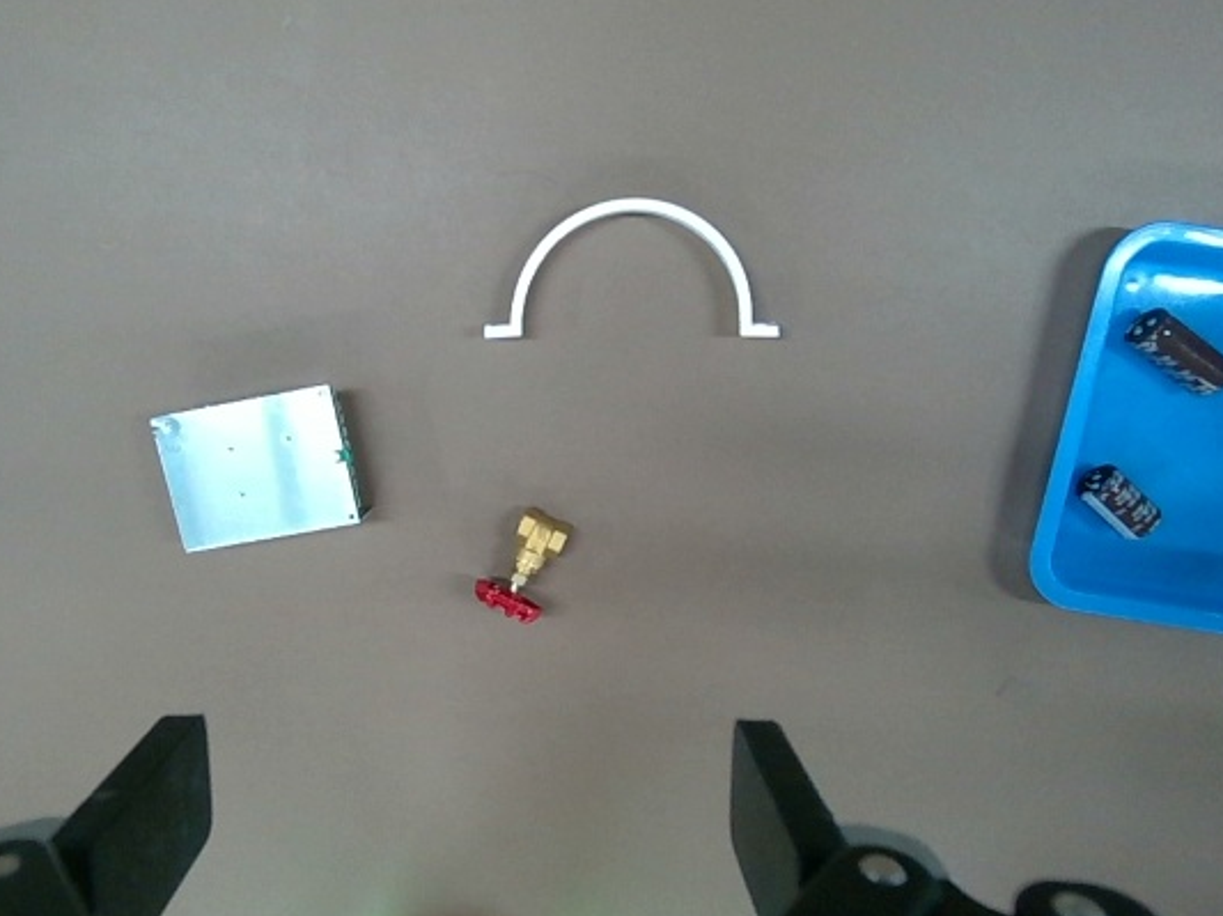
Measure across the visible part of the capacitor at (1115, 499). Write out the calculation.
Physical size ≈ 5.4 cm
Opposite edges: (1088, 472), (1148, 532)
Size in pixels = √((1148 - 1088)² + (532 - 472)²) = 85 px
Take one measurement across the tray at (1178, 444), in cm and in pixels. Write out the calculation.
Physical size ≈ 26.4 cm
Opposite edges: (1141, 228), (1141, 620)
Size in pixels = 620 - 228 = 392 px
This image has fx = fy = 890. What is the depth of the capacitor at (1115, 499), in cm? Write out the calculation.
Depth = focal length · physical size / size in pixels = 890 · 5.4 / 85 = 56.5 cm
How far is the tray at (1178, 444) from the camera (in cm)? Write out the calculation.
Depth = focal length · physical size / size in pixels = 890 · 26.4 / 392 = 59.9 cm
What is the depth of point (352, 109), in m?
0.61
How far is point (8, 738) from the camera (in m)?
0.70
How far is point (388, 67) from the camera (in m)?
0.60
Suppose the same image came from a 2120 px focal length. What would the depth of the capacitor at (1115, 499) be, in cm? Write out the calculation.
Depth = focal length · physical size / size in pixels = 2120 · 5.4 / 85 = 134.7 cm
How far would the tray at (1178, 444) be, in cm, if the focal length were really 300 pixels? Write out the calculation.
Depth = focal length · physical size / size in pixels = 300 · 26.4 / 392 = 20.2 cm
